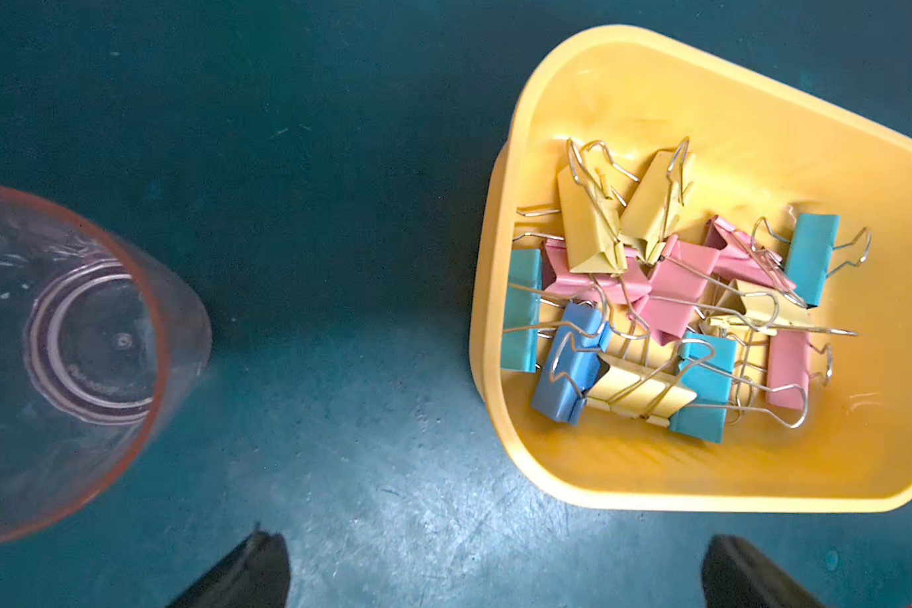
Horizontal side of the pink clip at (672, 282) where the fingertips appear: left
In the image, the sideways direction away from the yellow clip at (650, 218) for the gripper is left.
